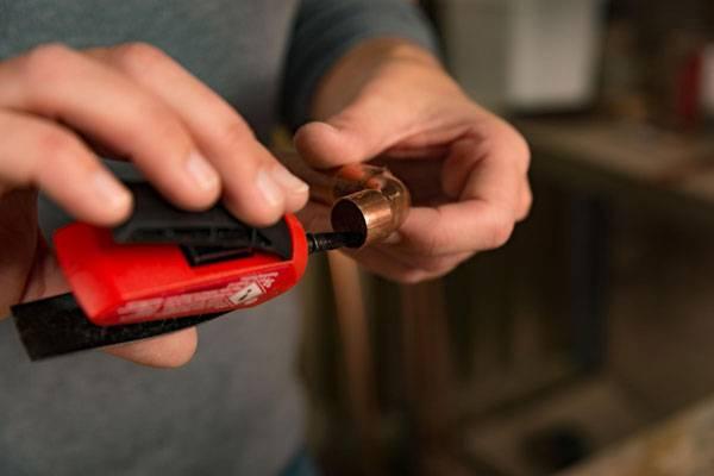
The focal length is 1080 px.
From the image, the width of the black nozzle at pixel 333,240 is estimated at 6 mm.
The longest side of the copper fitting at pixel 356,196 is approximately 49 mm.
The physical width of the red tool at pixel 164,274 comes out to 41 mm.
